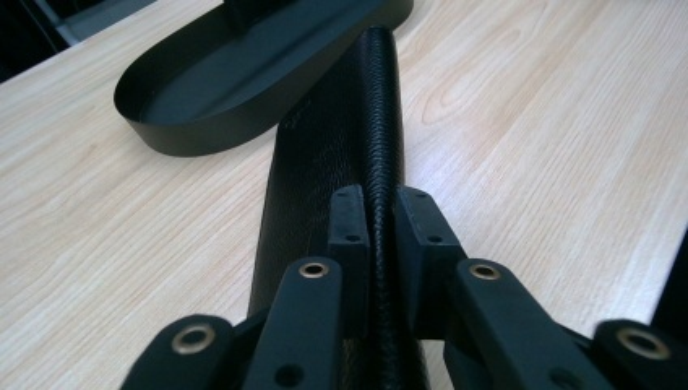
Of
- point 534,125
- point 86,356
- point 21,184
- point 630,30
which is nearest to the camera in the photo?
point 86,356

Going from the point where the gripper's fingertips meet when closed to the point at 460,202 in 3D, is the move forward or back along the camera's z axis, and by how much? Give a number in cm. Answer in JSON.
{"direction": "forward", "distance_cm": 7.6}

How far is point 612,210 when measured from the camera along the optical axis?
0.557 ft

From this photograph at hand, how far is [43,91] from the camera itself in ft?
1.223

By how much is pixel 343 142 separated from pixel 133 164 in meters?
0.187

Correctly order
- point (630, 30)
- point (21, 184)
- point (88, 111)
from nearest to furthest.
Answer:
point (630, 30)
point (21, 184)
point (88, 111)

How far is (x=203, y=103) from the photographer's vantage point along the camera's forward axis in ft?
0.978

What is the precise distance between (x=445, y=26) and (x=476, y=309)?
29.7 cm

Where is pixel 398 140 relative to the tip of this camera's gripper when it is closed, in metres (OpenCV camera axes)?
(0.013, -0.030, 0.033)

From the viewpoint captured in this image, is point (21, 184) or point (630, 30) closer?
point (630, 30)

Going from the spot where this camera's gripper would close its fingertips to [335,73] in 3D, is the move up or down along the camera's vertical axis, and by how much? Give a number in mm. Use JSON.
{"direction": "up", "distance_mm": 77}

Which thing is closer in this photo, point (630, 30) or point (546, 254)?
point (546, 254)

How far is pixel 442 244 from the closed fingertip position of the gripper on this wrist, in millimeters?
39

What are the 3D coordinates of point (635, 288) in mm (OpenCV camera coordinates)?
(123, 39, 147)

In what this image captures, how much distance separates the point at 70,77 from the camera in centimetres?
38.2

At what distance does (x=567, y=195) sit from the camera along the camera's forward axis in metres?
0.179

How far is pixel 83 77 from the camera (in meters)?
0.376

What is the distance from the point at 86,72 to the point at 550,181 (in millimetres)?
456

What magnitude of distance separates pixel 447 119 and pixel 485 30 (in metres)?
0.112

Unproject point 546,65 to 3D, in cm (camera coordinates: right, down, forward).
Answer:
(14.0, -9.0, 24.3)

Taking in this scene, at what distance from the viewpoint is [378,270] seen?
0.095 metres

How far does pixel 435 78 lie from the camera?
0.258 meters

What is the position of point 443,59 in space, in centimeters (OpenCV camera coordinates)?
(7.7, -10.5, 27.1)

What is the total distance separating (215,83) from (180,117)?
0.046 m

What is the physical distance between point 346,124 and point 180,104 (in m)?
0.199

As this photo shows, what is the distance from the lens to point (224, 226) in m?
0.211

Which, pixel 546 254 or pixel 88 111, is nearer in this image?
pixel 546 254
